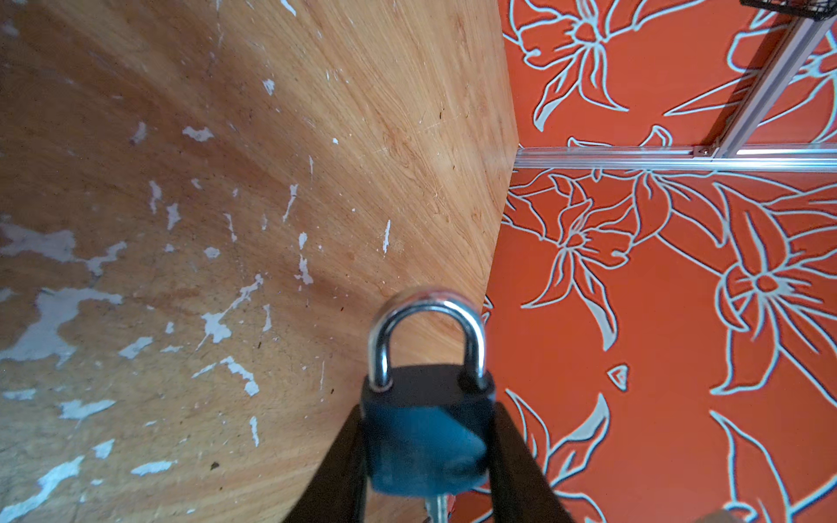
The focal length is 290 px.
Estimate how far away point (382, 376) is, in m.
0.080
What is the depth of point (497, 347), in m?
0.631
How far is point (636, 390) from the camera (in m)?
0.515
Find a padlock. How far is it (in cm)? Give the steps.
Pixel: (425, 405)
Edges: (422, 496), (434, 288)
Size in the image = √((434 − 422)² + (496 − 288)²) = 208 px
Physical size ≈ 5.4 cm
Depth = focal length × physical size / size in the image = 290 × 5.4 / 208 = 7.5 cm
